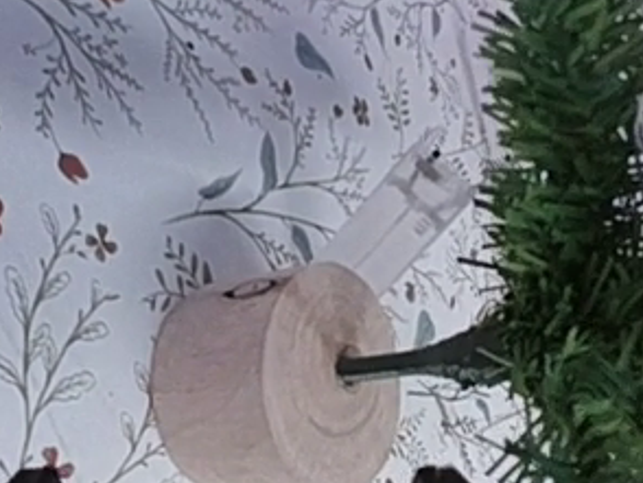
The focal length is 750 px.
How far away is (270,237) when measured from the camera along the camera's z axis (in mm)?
311

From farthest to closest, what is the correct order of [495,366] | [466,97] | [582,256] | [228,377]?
[466,97], [228,377], [495,366], [582,256]

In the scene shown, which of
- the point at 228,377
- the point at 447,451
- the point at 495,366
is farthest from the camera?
the point at 447,451

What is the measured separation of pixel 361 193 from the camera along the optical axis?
380 millimetres

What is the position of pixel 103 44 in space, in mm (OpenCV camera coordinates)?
(-77, -69, 250)

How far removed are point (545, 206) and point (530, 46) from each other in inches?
1.51

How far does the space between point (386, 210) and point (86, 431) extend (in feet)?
0.466

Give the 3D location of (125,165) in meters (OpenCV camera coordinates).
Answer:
(-0.068, -0.026, 0.252)

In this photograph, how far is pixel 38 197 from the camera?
8.62 inches

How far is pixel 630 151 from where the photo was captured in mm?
169

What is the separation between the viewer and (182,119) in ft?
0.916

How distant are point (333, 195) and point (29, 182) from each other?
16.9 cm

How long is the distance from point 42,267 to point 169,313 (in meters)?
0.054

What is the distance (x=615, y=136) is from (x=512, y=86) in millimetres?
28

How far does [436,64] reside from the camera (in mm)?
493

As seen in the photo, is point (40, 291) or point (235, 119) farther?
point (235, 119)

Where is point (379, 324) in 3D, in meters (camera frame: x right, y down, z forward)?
(0.021, 0.031, 0.275)

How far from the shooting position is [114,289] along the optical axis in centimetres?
23.8

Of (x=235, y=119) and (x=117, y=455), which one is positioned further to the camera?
(x=235, y=119)

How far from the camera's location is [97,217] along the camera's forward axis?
23.7cm

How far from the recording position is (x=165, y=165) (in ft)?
0.877

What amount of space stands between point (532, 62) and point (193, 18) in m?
0.174
